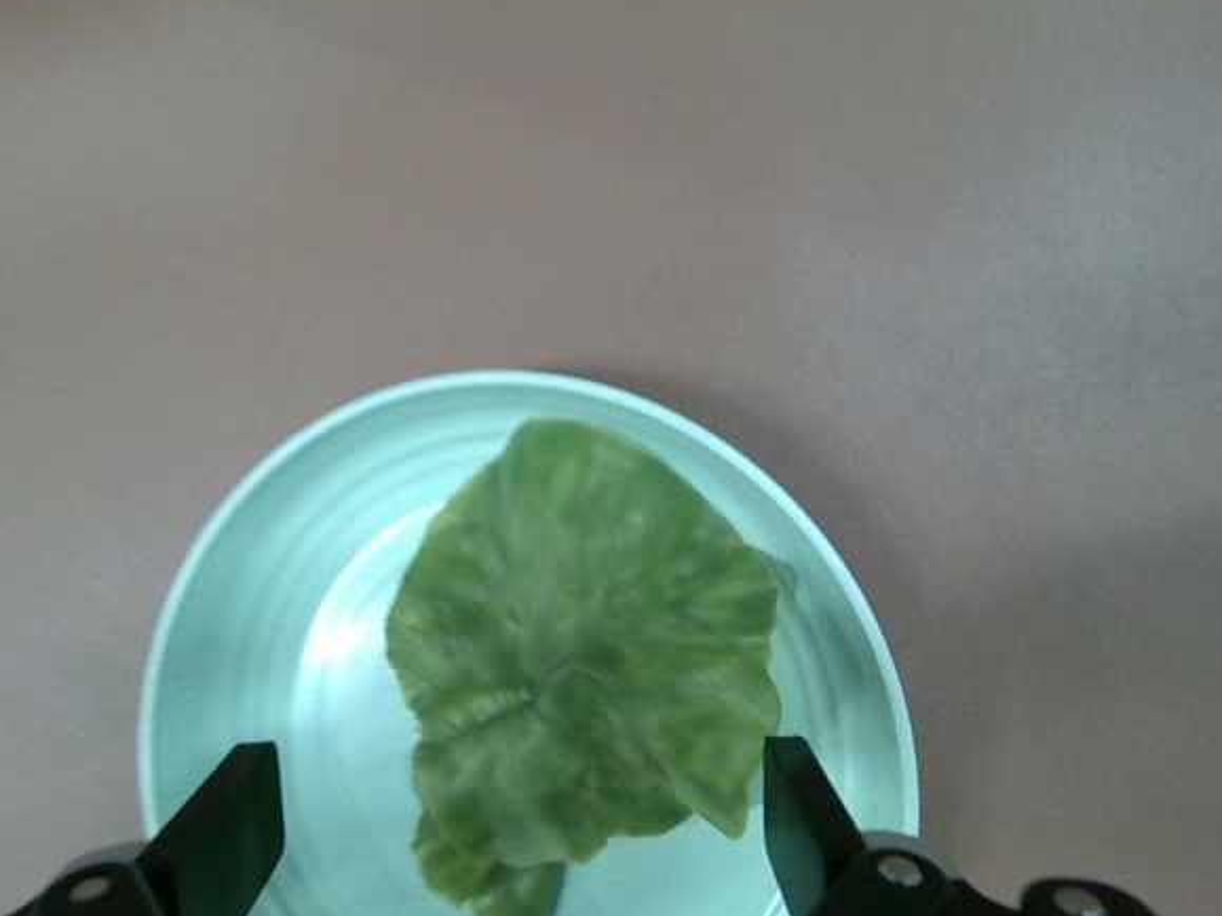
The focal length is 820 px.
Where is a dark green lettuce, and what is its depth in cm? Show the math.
Position in the image: (587, 674)
Edges: (583, 423), (583, 862)
Size in the image = 862 − 423 = 439 px
Real size ≈ 10.8 cm
Distance from the camera = focal length × real size / size in the image = 820 × 10.8 / 439 = 20.2 cm
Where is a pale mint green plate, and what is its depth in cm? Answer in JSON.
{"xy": [258, 577], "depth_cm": 22.4}
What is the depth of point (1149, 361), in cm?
19.7
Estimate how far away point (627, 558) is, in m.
0.199
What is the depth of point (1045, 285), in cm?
20.2
